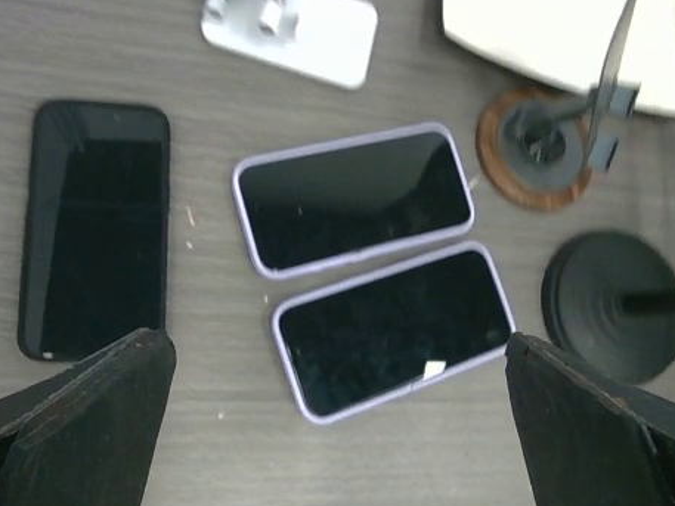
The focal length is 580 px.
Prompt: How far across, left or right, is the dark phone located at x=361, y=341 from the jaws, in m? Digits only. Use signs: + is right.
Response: +0.010

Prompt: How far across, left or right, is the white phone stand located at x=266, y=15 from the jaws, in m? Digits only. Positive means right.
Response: -0.044

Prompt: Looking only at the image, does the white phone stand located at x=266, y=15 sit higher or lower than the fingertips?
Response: higher

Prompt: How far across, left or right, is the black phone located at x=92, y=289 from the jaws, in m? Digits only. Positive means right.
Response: -0.138

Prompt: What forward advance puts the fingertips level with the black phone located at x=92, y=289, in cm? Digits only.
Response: 11.5

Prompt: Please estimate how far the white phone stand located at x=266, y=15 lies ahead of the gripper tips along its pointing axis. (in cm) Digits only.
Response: 25.1

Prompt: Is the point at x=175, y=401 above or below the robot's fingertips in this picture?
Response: below

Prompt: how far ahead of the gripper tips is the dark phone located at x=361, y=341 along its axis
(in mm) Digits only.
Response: 109

